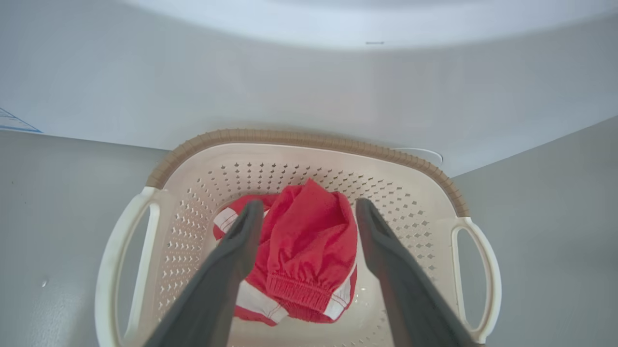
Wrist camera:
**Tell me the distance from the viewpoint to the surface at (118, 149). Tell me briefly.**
Looks like 0.295 m.

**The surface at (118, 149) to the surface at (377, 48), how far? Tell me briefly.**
It's about 0.331 m.

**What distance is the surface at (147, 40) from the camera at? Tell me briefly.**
That's 0.133 m.

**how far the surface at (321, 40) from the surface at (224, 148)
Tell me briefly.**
That's roughly 0.129 m.

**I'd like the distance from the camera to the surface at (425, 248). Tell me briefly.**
The depth is 0.230 m.

